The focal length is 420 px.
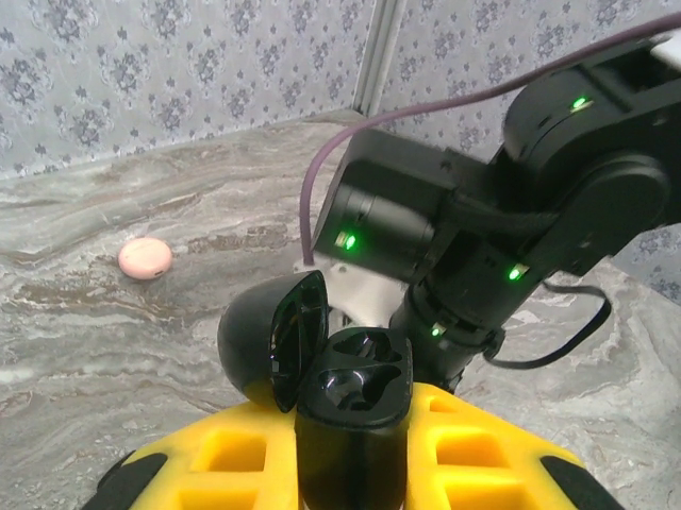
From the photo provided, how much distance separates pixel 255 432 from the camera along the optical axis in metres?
0.063

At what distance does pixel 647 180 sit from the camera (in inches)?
5.95

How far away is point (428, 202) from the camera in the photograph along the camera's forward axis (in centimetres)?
18.6

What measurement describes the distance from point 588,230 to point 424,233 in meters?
0.067

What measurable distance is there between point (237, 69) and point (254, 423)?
655 millimetres

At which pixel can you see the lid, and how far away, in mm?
(273,339), 64 mm

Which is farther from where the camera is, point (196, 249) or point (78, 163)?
point (78, 163)

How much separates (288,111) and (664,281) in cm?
67.5

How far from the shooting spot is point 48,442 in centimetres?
29.0

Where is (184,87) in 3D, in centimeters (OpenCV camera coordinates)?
(-21.5, -23.4, 58.0)

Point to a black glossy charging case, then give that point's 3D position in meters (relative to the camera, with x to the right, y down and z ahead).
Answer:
(356, 388), at (0.003, 0.023, 0.071)

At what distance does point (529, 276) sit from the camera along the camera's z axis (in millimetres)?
196

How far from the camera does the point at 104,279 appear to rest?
0.403 metres

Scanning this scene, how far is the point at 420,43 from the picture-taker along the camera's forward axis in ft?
2.530

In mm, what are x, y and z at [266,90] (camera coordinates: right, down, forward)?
(-119, -273, 689)

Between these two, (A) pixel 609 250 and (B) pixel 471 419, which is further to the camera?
(A) pixel 609 250

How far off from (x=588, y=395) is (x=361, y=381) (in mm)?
448

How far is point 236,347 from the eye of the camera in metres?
0.066
